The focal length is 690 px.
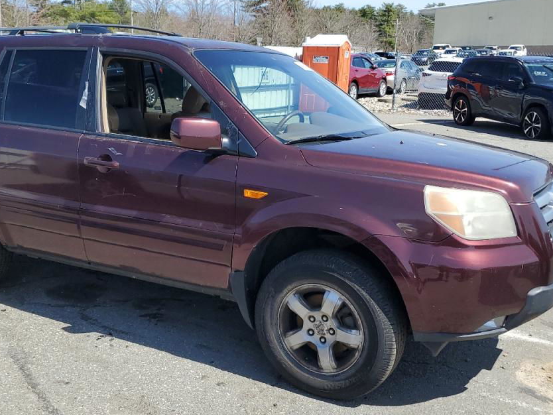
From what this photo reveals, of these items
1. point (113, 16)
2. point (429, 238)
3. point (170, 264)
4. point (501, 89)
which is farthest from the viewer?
point (113, 16)

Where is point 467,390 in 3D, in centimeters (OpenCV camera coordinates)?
(106, 102, 392)

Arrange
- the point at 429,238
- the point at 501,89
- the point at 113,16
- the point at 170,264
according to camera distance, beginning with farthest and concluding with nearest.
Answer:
the point at 113,16, the point at 501,89, the point at 170,264, the point at 429,238

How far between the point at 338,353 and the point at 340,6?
72.2 meters

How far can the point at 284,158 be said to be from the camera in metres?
3.70

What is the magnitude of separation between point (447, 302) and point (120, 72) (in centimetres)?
255

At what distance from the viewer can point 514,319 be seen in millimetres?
3461

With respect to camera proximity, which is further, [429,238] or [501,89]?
[501,89]

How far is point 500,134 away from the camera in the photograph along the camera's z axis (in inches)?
633

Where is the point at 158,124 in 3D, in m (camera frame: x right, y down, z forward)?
(-0.80, -0.56, 4.63)

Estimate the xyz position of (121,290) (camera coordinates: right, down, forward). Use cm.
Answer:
(-121, 64, 526)

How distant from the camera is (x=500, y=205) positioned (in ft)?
11.2

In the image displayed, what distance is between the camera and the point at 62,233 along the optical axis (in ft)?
14.6

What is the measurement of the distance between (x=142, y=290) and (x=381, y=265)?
234cm

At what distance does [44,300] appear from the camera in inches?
197

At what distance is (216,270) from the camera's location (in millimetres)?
3894

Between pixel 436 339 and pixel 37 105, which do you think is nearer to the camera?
pixel 436 339

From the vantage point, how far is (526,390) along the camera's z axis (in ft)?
12.9

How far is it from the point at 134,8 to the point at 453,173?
131 feet

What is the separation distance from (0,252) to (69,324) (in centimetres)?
82

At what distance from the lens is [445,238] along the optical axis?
332 cm

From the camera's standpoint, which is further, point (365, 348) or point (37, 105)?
point (37, 105)

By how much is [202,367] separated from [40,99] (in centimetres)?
210
